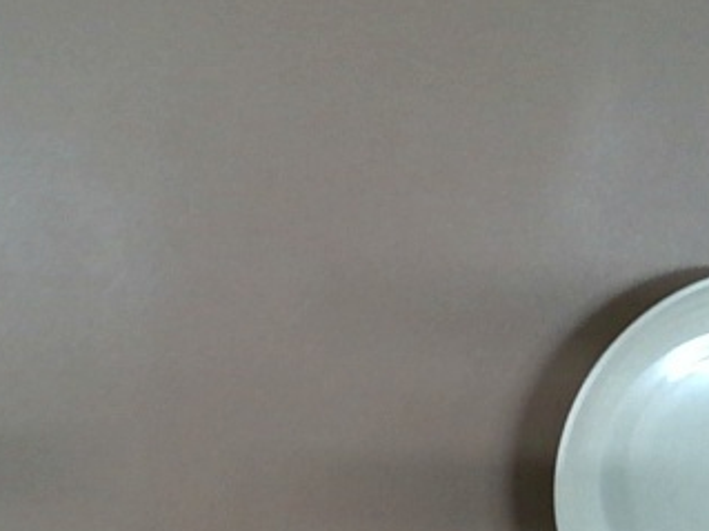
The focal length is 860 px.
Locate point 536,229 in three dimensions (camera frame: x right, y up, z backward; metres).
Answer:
(0.084, 0.016, -0.405)

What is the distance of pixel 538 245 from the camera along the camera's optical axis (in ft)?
1.329

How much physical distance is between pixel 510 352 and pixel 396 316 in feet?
0.184

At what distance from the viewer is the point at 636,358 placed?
0.395m

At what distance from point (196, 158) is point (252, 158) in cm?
2.5

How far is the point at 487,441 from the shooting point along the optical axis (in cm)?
40.3

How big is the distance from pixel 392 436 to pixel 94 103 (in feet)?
0.658

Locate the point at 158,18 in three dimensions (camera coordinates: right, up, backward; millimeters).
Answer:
(-85, 106, -389)

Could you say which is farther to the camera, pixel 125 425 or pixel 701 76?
pixel 701 76

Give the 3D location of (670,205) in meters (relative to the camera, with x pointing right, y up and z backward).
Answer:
(0.147, 0.027, -0.411)

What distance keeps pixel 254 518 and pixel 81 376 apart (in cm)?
10.3

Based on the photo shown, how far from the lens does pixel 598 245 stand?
1.337 ft

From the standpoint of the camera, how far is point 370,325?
397 mm

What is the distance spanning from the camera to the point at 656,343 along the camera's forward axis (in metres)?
0.397

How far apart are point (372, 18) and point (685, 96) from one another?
0.148 meters

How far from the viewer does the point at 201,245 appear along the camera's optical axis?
39.0cm

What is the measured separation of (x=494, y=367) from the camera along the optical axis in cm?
40.3

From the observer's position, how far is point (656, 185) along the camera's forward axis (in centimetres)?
41.0

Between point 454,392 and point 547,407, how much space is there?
0.046m
